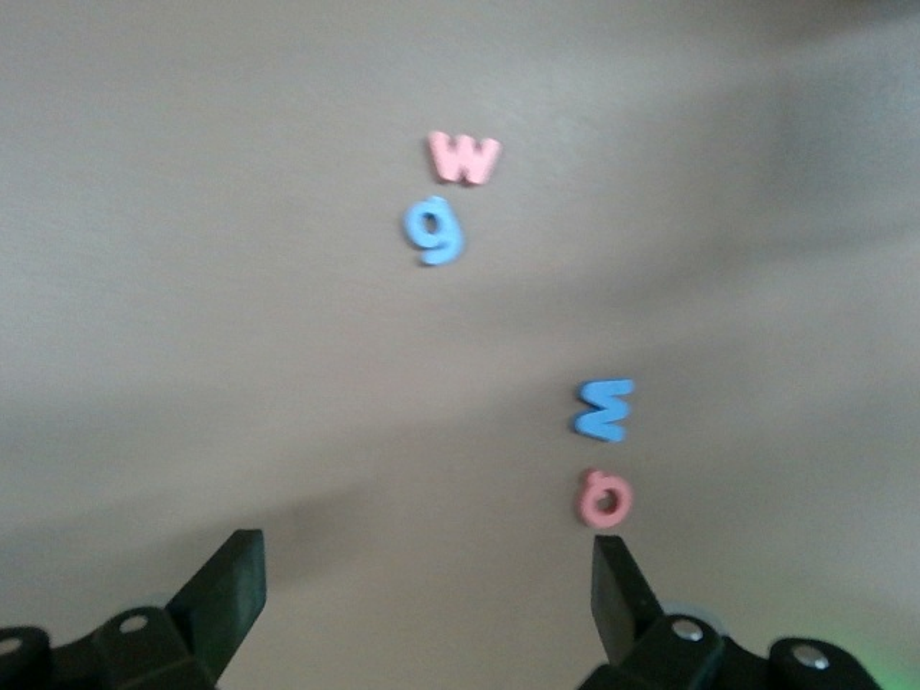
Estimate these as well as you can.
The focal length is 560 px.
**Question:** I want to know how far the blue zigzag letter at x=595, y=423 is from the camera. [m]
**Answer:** 0.334 m

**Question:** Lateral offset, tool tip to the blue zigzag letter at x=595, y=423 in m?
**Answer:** right 0.089 m

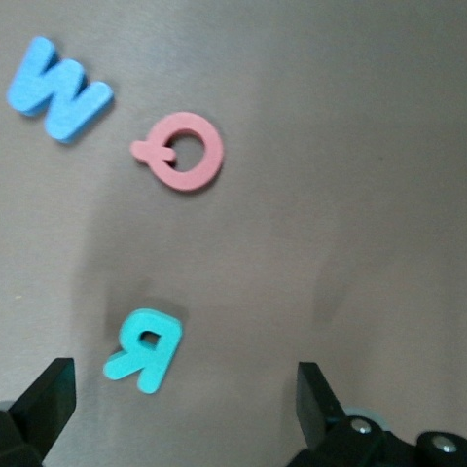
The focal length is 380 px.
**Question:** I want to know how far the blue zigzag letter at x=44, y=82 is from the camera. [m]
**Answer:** 0.156 m

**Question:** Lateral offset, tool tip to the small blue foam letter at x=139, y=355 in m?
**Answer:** left 0.021 m

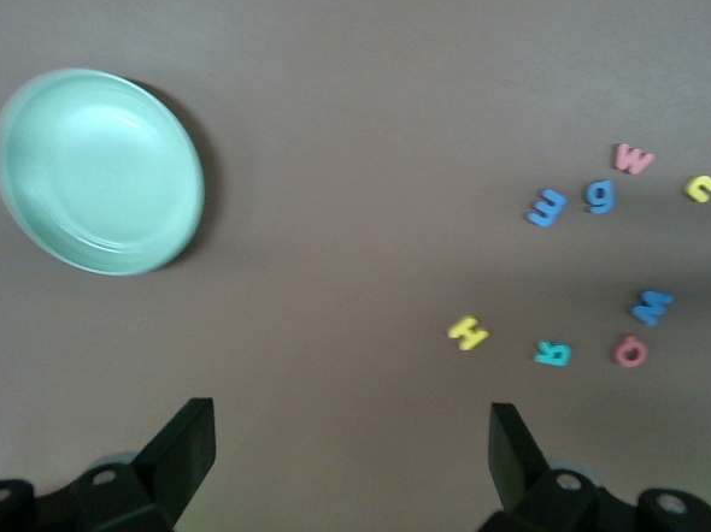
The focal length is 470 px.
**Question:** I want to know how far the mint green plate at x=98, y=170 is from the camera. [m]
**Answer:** 0.470 m

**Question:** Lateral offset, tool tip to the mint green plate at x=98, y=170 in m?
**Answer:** left 0.278 m

